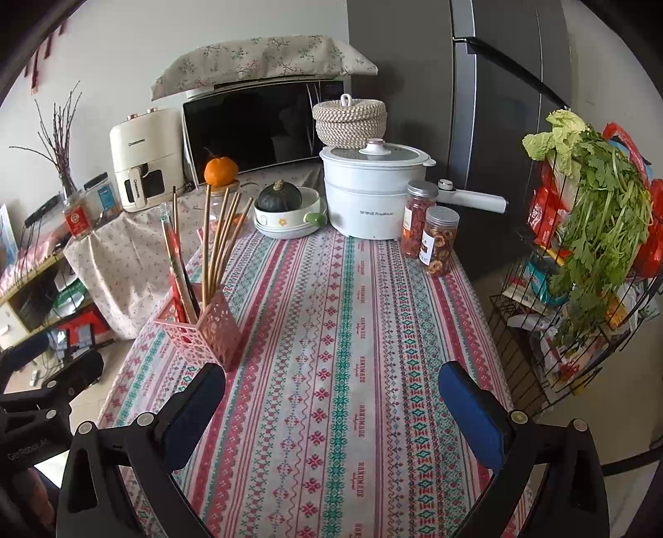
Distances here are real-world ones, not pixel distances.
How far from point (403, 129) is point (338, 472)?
2.805 ft

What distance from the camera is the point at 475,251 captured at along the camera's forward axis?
0.752 m

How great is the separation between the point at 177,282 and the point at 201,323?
0.076 m

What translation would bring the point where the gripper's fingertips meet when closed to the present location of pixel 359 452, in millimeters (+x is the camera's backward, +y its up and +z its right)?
(-104, -137, 27)

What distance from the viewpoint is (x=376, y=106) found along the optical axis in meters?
0.425

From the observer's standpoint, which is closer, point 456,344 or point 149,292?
point 456,344

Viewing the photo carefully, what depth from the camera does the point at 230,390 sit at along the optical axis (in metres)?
0.295

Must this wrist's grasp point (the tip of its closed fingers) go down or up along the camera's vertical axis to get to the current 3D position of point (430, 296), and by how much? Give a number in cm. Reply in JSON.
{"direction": "up", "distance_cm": 2.7}

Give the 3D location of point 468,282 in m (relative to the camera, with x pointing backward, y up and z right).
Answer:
(-0.432, 0.016, 0.255)

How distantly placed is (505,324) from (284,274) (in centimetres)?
49.1

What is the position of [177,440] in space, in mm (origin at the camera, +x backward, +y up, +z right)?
(-63, -50, -52)

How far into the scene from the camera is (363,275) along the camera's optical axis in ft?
1.502

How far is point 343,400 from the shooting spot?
0.285 meters

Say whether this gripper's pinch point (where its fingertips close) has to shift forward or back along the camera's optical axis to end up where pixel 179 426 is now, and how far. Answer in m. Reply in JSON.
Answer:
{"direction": "back", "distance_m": 0.063}

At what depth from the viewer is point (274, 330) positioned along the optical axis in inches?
14.66

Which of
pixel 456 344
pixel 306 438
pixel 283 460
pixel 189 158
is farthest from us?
pixel 189 158

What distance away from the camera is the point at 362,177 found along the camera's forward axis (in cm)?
42.8

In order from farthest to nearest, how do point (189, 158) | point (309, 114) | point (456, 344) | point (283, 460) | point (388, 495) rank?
point (309, 114) → point (189, 158) → point (456, 344) → point (283, 460) → point (388, 495)

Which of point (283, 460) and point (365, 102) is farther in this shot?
point (365, 102)

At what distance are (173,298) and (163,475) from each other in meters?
0.300

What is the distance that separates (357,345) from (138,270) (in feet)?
2.421

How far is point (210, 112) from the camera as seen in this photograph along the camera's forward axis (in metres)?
0.469

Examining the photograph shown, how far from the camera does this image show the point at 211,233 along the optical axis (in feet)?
1.968

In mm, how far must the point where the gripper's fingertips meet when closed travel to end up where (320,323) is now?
252

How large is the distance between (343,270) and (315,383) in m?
0.232

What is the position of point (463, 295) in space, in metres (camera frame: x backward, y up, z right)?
(-0.405, -0.008, 0.227)
